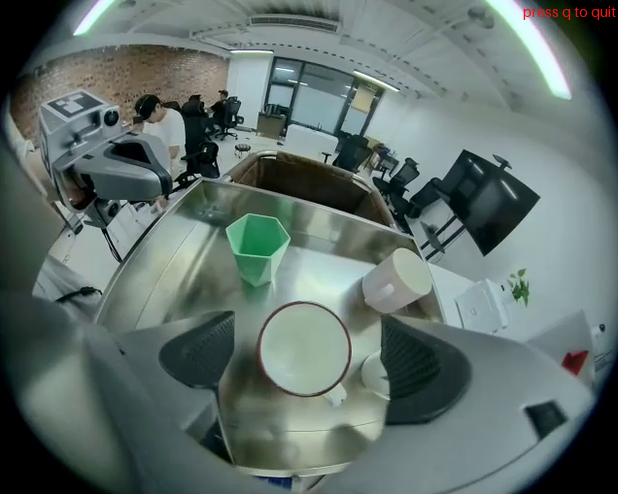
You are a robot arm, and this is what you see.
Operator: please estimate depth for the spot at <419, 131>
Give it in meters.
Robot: 2.402 m.
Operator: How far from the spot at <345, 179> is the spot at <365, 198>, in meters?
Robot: 0.103 m.
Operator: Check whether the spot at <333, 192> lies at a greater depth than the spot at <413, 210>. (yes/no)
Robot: No.
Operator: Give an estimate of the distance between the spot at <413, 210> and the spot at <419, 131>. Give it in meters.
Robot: 2.265 m.
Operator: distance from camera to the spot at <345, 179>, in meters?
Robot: 0.485 m.
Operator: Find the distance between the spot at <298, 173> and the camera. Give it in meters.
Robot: 0.484 m.
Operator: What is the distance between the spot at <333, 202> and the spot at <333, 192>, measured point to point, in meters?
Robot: 0.039 m.
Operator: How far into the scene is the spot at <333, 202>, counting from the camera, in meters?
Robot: 0.547 m.
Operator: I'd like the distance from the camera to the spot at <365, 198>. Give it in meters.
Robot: 0.505 m.
